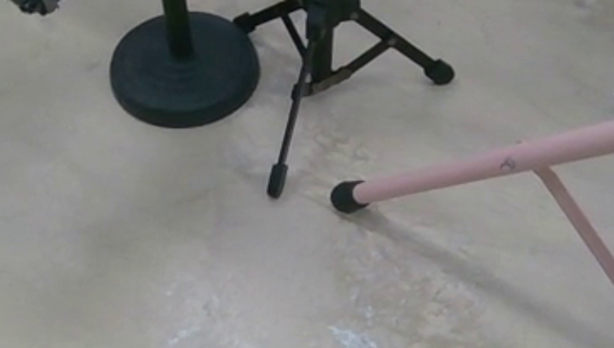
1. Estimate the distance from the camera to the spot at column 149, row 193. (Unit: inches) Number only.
18.9
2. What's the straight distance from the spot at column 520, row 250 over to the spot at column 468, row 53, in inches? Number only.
7.1
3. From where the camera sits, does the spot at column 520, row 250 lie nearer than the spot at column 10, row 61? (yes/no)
yes
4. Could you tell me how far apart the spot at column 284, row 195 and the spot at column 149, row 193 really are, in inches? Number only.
3.5
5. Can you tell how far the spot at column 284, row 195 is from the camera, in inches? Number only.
19.0
